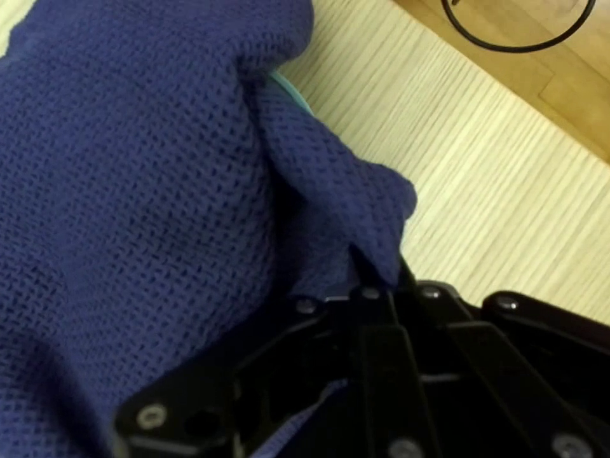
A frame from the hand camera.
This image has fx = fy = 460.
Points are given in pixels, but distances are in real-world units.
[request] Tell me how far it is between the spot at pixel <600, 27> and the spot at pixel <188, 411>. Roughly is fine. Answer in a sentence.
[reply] The Euclidean distance from the spot at pixel <600, 27> to the spot at pixel <188, 411> measures 1.21 m.
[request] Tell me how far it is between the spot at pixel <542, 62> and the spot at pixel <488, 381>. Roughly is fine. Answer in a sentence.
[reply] The Euclidean distance from the spot at pixel <542, 62> to the spot at pixel <488, 381> measures 1.10 m.
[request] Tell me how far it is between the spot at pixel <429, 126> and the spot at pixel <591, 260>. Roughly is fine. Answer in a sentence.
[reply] The Euclidean distance from the spot at pixel <429, 126> to the spot at pixel <591, 260> measures 0.12 m.
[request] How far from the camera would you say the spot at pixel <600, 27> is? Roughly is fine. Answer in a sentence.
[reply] The depth at the spot at pixel <600, 27> is 1.00 m.
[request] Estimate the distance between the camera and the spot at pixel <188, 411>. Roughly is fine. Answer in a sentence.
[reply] Measured from the camera, the spot at pixel <188, 411> is 0.08 m away.
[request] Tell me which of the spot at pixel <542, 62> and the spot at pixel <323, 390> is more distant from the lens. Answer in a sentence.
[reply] For the spot at pixel <542, 62> versus the spot at pixel <323, 390>, the deeper object is the spot at pixel <542, 62>.
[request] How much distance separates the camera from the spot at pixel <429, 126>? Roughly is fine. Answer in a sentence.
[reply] In this image, the depth of the spot at pixel <429, 126> is roughly 0.25 m.
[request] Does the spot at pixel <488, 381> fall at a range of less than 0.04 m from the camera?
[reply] no
